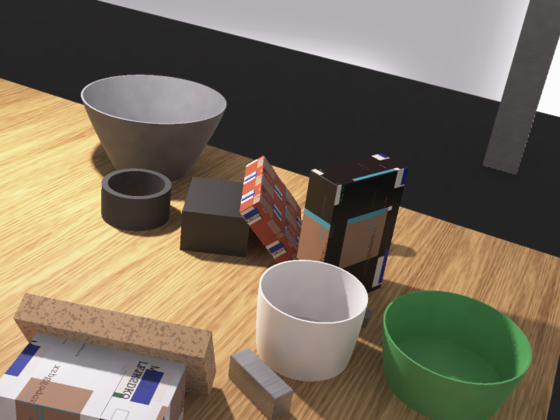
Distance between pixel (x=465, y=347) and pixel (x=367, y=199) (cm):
19.7 centimetres
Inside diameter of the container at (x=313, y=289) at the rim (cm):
10.8 centimetres
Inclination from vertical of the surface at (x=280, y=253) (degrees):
0 deg
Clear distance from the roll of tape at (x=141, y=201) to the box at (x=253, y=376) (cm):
29.1 centimetres
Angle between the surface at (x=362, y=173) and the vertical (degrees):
90 deg
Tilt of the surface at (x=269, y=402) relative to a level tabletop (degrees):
90 deg
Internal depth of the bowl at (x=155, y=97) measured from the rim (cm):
11.0 centimetres
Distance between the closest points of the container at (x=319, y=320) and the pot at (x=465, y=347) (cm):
1.9 centimetres
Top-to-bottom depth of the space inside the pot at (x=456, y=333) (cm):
5.5 centimetres
